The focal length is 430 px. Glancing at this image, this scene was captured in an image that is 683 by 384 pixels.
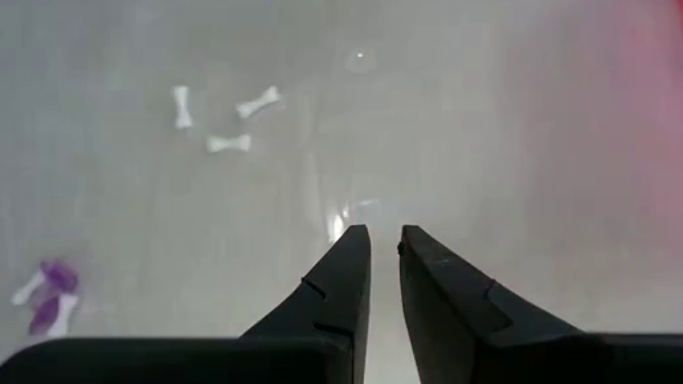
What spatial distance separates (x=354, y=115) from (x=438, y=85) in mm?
47

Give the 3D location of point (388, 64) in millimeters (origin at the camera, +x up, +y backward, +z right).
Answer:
(69, -230, 25)

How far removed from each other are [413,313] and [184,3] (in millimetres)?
239

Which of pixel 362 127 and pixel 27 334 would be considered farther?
pixel 27 334

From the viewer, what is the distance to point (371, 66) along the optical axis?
0.232 meters

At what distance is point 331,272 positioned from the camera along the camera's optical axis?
0.079m

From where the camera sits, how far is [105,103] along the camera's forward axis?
0.841ft

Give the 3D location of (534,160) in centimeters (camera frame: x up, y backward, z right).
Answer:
(1.6, -21.3, 9.7)

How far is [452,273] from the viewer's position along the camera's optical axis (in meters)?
0.079

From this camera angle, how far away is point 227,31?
0.248m

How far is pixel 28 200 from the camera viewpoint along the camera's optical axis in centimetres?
25.9

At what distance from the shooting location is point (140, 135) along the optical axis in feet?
0.822

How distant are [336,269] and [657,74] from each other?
0.707ft

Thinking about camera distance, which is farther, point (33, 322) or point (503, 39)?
point (33, 322)

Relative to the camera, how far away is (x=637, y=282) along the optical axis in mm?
201

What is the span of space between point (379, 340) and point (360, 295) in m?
0.158

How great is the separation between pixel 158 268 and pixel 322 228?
0.095 meters

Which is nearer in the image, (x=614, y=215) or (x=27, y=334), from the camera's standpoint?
(x=614, y=215)

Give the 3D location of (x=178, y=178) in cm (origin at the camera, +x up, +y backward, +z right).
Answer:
(0.8, -24.4, -9.2)

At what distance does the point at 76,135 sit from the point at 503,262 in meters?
0.252

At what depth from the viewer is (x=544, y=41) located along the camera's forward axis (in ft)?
0.714
